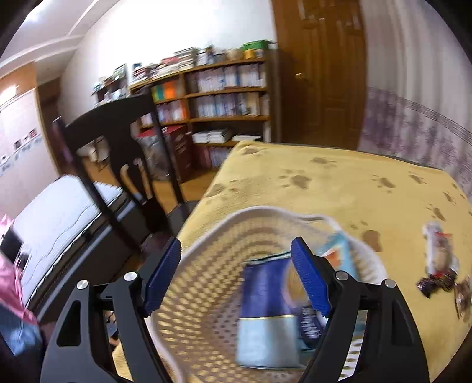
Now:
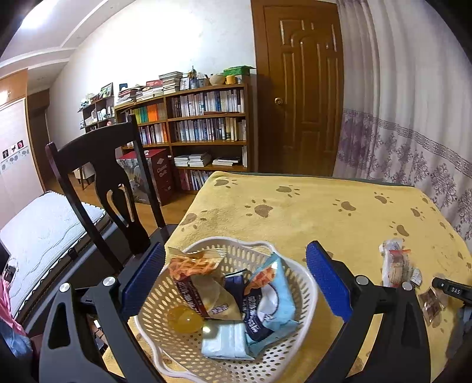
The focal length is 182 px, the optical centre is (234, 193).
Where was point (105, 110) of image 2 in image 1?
[119, 90]
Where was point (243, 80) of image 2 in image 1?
[264, 54]
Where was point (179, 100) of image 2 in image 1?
[197, 75]
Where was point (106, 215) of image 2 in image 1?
[122, 194]
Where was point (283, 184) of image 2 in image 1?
[317, 155]
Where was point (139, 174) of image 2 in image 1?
[156, 152]
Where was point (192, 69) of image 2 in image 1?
[210, 44]
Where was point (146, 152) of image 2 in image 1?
[164, 129]
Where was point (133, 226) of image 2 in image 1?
[150, 203]
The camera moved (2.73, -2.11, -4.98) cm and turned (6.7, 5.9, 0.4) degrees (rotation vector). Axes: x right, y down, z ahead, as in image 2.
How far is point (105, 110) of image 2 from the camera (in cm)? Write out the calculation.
Match in image 1: (119, 90)
Lens distortion: too large to triangulate
Depth by eye: about 191.4 cm
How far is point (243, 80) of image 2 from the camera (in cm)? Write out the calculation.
Match in image 1: (264, 54)
Lens distortion: too large to triangulate
Depth by eye: about 133.4 cm
